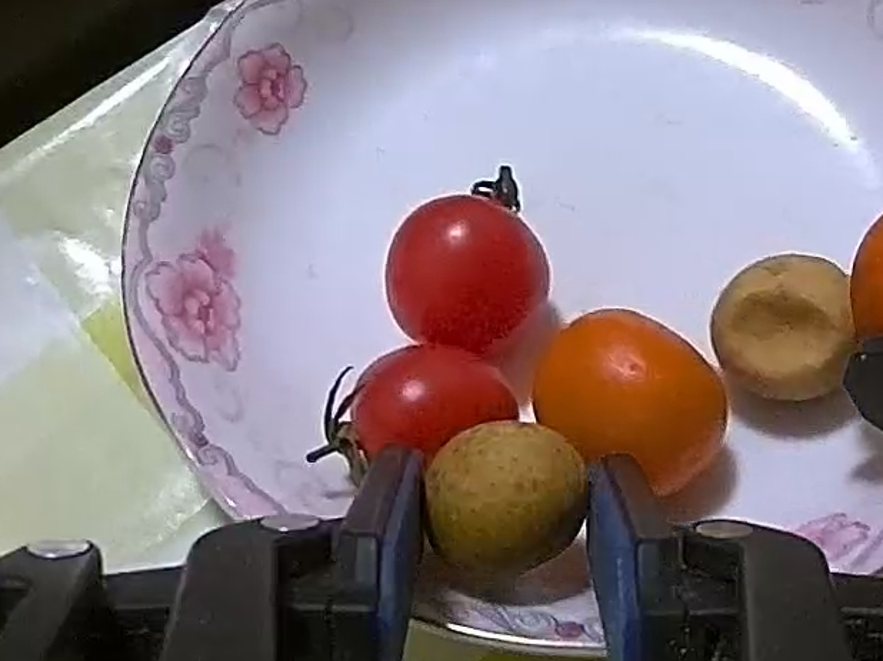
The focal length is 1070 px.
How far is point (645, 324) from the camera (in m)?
0.177
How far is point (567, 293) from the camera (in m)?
0.213
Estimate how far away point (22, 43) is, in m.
0.245
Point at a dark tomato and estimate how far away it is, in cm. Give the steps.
Position in the image: (420, 399)
Edges: (347, 431), (493, 368)
Size in the image = sqrt((493 - 347)^2 + (431 - 368)^2) = 159 px
Real size ≈ 2.6 cm
Depth = focal length * real size / size in the image = 1070 * 2.6 / 159 = 17.5 cm
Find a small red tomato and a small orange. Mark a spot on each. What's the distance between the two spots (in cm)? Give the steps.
Small red tomato: at (467, 270), depth ≈ 18.8 cm
Small orange: at (619, 380), depth ≈ 17.2 cm
Offset in the image plane ≈ 3.1 cm
Depth offset = 18.8 - 17.2 = 1.6 cm
Straight-line distance = sqrt(offset in the image plane^2 + depth offset^2) = sqrt(3.1^2 + 1.6^2) = 3.5 cm
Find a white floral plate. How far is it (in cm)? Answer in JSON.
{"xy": [706, 77], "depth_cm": 24.1}
